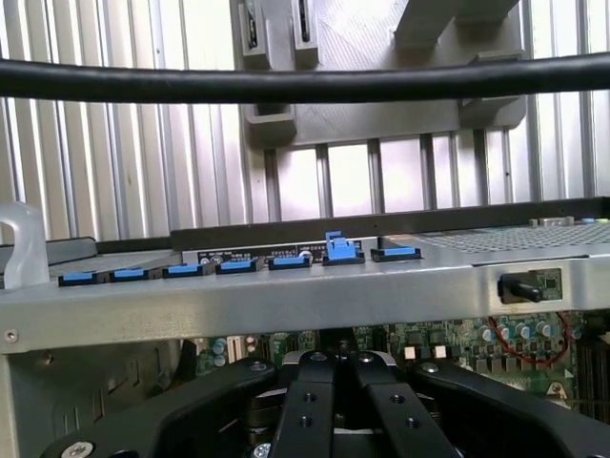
- Estimate depth: the grey holder at column 381, row 118.
- Approximately 0.278m.
- What's the camera's distance to the spot at pixel column 50, row 336?
- Approximately 0.119m.
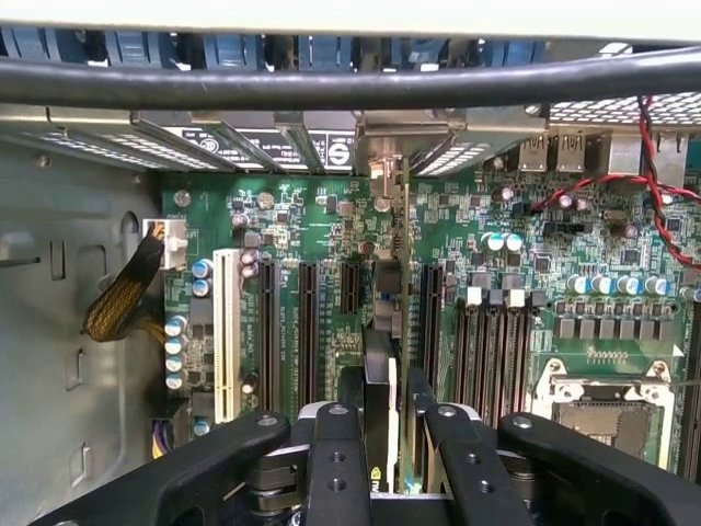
- Estimate depth: the green motherboard at column 515, row 285.
- Approximately 0.217m.
- What's the camera's distance to the processor socket at column 602, row 406?
- Approximately 0.224m.
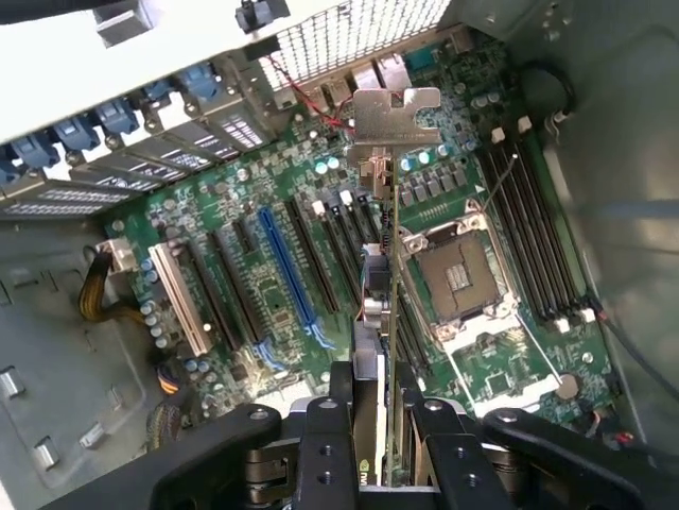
- Estimate depth: the socket at column 462, row 276.
- Approximately 0.313m.
- What's the camera's distance to the gpu at column 376, row 292?
- Approximately 0.151m.
